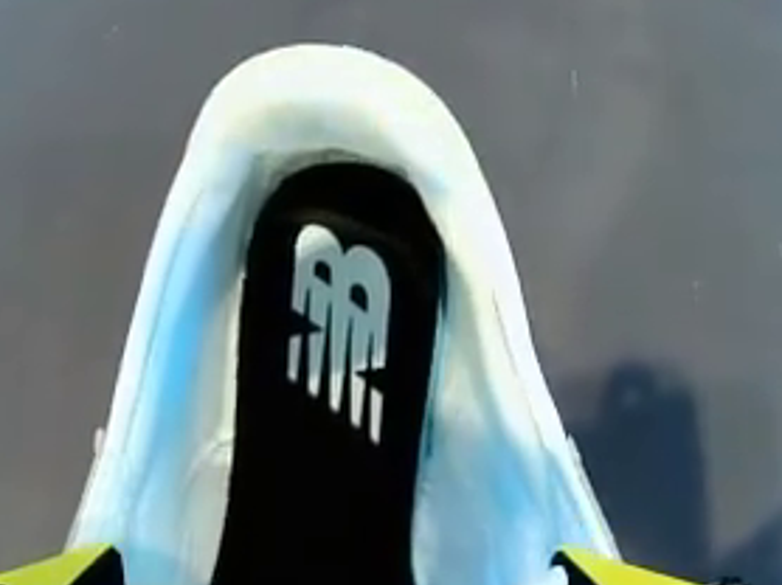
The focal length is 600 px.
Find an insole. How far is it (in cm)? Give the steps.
Position in the image: (347, 248)
Edges: (238, 392), (426, 406)
Span in the image = sqrt((426 - 238)^2 + (406 - 392)^2) = 189 px
Actual span: about 5.5 cm
Distance from the camera = focal length * actual span / span in the image = 600 * 5.5 / 189 = 17.5 cm
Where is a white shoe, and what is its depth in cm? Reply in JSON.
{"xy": [389, 487], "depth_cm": 16.5}
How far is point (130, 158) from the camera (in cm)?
21.9
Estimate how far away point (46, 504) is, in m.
0.21
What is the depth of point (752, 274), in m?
0.20
